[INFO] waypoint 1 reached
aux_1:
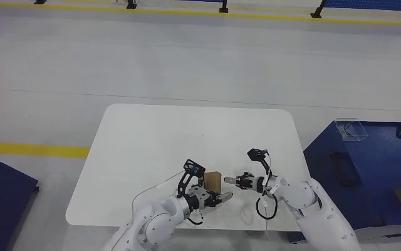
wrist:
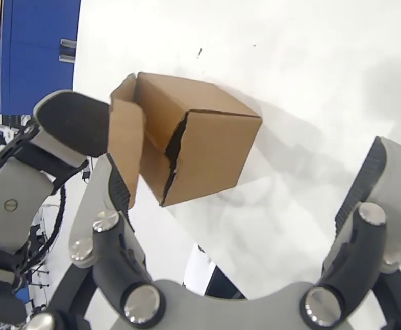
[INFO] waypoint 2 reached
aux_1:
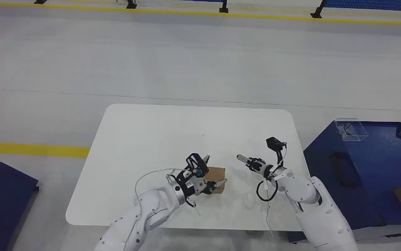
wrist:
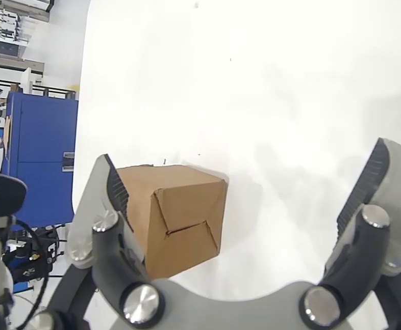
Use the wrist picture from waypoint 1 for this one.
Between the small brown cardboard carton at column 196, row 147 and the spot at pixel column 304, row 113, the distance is 86 millimeters.
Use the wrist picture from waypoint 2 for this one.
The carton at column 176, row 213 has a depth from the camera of 208 millimeters.
